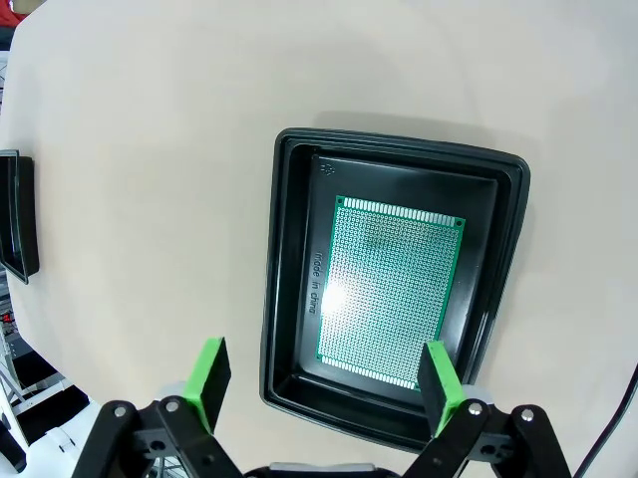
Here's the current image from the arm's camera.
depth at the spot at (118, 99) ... 0.286m
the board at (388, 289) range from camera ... 0.226m
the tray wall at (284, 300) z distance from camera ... 0.231m
